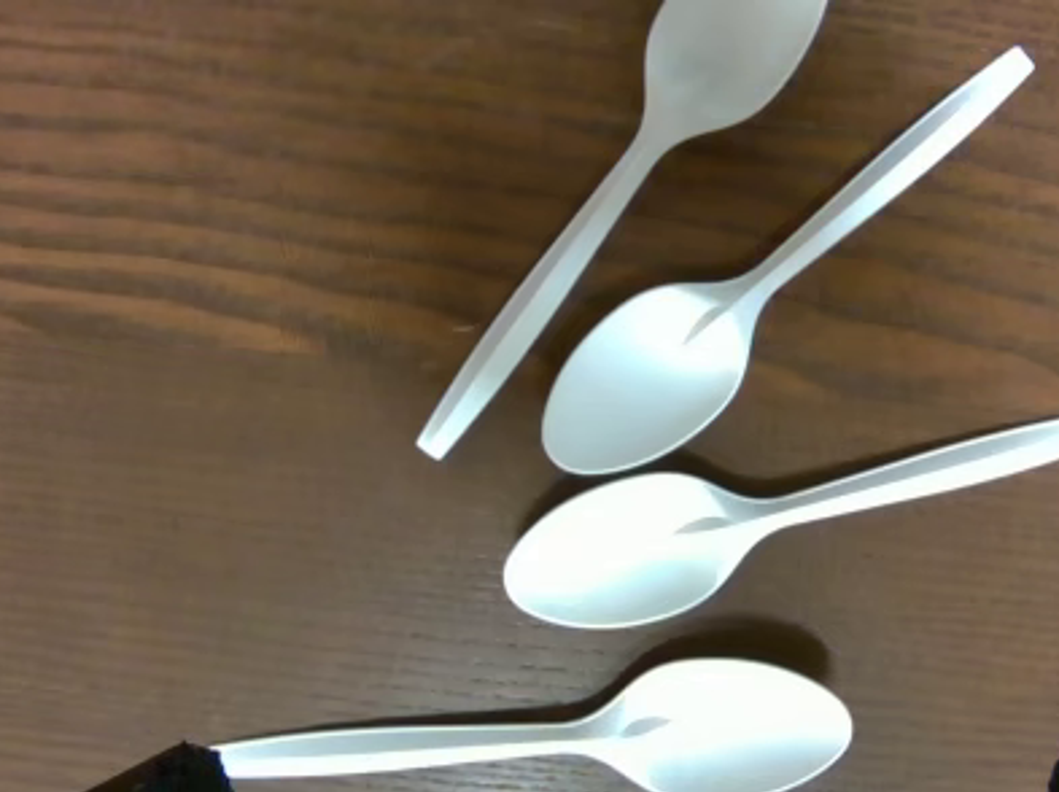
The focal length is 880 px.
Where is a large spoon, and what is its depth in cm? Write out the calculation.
Location: (718, 731)
Opposite edges: (313, 731), (850, 731)
Apparent size = 850 − 313 = 537 px
Actual size ≈ 13.9 cm
Distance from the camera = focal length × actual size / apparent size = 880 × 13.9 / 537 = 22.8 cm
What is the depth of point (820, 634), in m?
0.235
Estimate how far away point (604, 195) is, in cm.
23.1
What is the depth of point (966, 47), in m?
0.235
